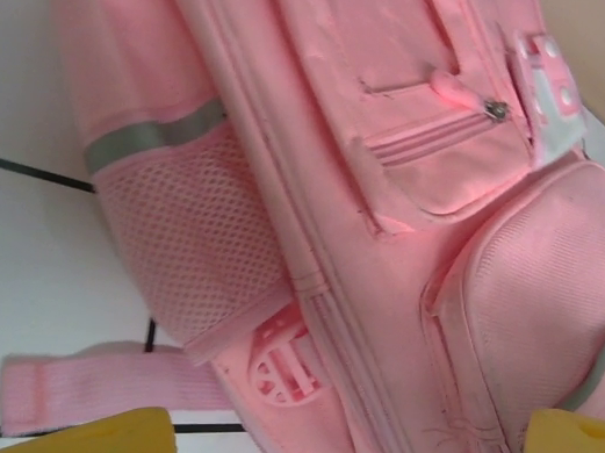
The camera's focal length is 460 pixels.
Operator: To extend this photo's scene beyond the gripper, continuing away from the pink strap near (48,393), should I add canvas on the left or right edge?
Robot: right
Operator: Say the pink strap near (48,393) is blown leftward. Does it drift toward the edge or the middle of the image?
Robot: the edge
